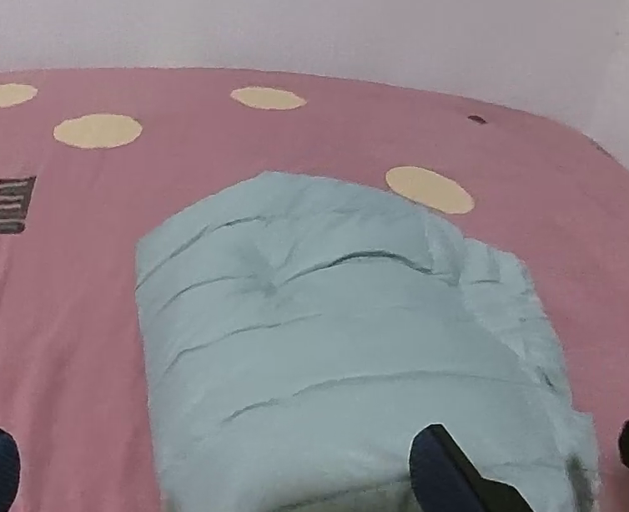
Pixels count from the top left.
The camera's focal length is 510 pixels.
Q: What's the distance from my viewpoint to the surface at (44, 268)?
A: Approximately 34.3 centimetres
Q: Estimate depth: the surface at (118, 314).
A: Approximately 32.1 centimetres
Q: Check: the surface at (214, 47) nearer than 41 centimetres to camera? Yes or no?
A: No
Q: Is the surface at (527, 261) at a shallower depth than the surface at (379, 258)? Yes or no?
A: No
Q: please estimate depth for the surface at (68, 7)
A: Approximately 69.8 centimetres
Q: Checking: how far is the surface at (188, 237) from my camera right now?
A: Approximately 32.2 centimetres
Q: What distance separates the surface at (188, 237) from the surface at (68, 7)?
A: Approximately 62.7 centimetres
